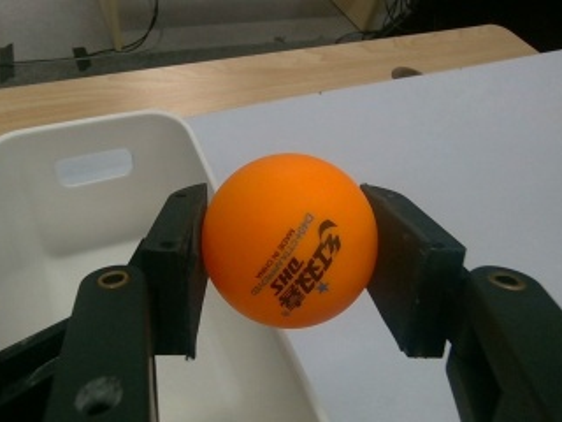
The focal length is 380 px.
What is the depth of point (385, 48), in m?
0.499
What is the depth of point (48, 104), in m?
0.362
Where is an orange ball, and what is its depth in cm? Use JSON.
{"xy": [288, 224], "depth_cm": 8.1}
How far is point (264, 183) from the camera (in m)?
0.086
